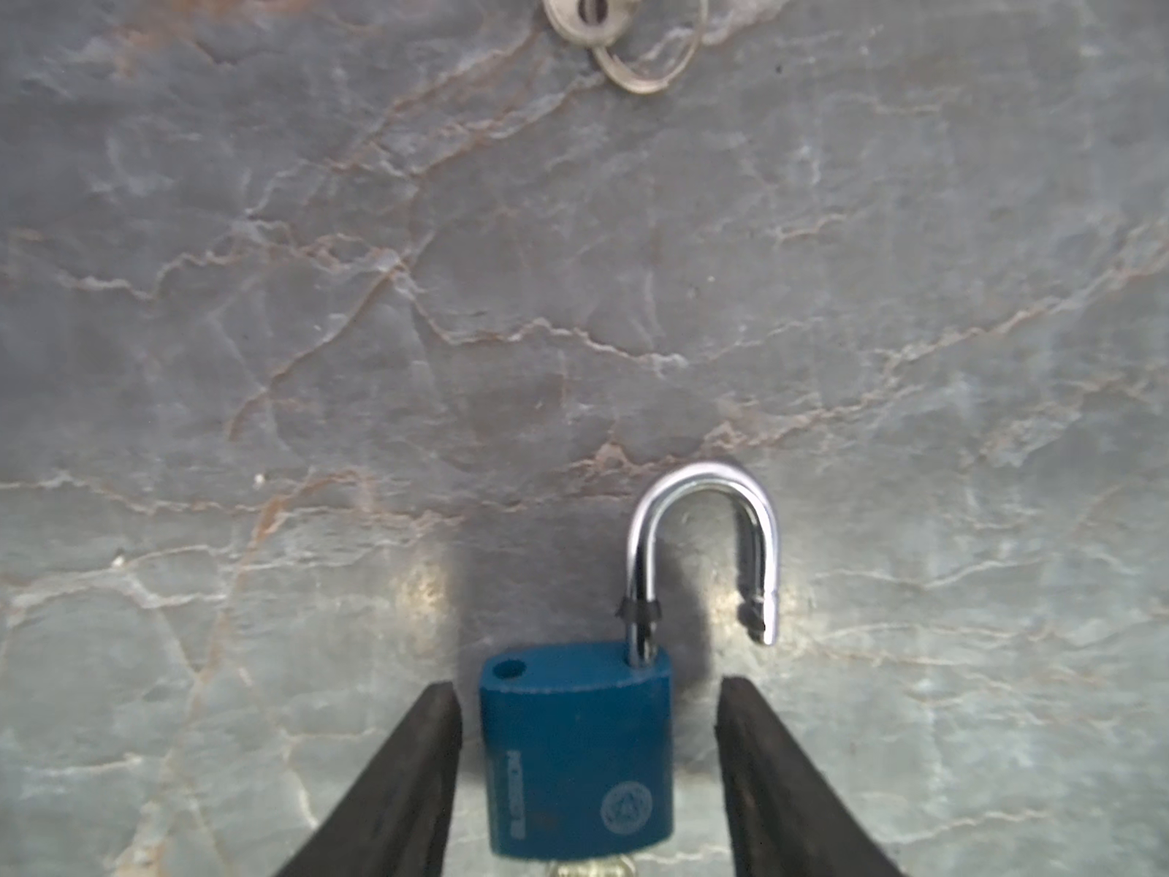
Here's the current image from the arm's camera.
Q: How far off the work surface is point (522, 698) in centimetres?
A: 1.5 cm
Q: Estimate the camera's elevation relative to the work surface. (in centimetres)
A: 9.8 cm
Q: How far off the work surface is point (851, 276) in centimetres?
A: 0.0 cm
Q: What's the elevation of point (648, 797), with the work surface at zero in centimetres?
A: 1.6 cm
